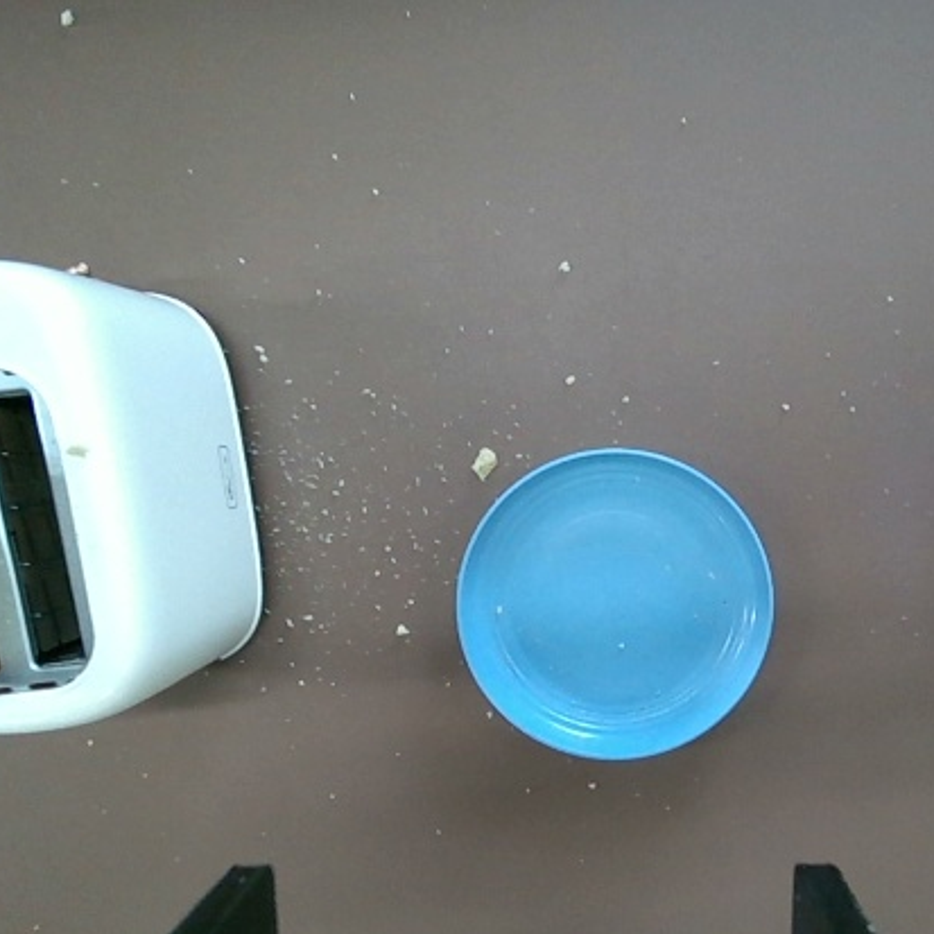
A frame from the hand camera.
<question>In this image, should the gripper shift left or right to narrow the gap between itself and the toaster?</question>
<answer>Left.</answer>
<question>Which direction, right or left, gets the toaster over to the blue plate located at (613,604)?</question>
<answer>Right.</answer>
<question>To reach the blue plate located at (613,604) in this image, which way should the toaster go vertically?</question>
<answer>Down.</answer>
